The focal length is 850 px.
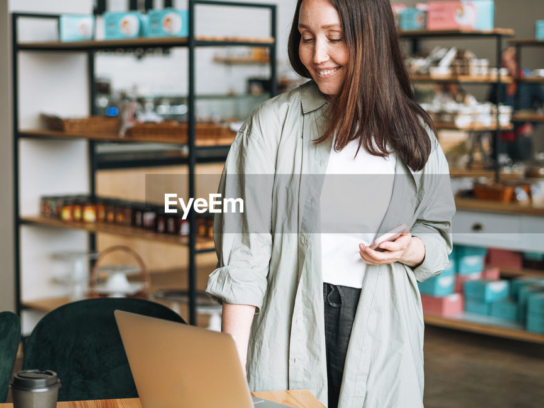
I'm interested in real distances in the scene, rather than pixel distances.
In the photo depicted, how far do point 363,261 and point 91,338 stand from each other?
959 mm

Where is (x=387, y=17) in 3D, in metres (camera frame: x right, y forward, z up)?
(0.22, 1.63, 0.36)

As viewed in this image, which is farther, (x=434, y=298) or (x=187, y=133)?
(x=434, y=298)

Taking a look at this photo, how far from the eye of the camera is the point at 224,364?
4.42 ft

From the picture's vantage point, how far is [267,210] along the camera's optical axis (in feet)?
5.46

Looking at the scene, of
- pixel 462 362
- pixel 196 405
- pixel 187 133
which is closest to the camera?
pixel 196 405

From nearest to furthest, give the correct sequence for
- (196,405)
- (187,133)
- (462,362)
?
(196,405) < (187,133) < (462,362)

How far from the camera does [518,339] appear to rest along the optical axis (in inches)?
201

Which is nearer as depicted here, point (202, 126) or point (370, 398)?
point (370, 398)

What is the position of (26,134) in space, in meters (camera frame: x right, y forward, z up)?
(-1.32, 4.54, 0.37)

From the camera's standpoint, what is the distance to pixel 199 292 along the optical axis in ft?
16.2

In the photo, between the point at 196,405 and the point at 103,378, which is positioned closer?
the point at 196,405

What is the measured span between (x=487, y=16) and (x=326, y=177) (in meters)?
4.01

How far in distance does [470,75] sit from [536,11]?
14.7 ft

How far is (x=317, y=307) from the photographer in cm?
166

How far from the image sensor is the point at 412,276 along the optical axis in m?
1.74

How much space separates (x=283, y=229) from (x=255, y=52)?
28.3 ft

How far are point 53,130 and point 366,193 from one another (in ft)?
10.6

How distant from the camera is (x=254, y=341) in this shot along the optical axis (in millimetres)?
1743

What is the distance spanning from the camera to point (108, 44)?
13.9ft

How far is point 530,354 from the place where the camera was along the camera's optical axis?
484cm

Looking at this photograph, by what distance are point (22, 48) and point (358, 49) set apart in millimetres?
3303

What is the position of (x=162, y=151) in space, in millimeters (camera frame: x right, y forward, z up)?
(-920, 7138, 444)
